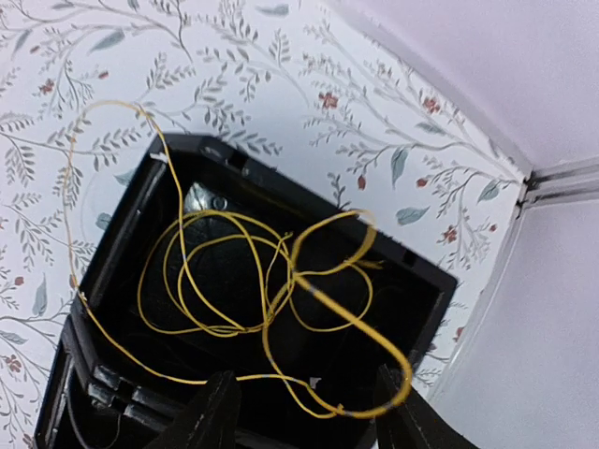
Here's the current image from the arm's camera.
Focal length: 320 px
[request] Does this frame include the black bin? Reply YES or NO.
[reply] YES
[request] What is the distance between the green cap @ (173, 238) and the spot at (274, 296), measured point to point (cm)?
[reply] no green cap in view
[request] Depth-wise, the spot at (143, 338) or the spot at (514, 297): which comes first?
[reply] spot at (143, 338)
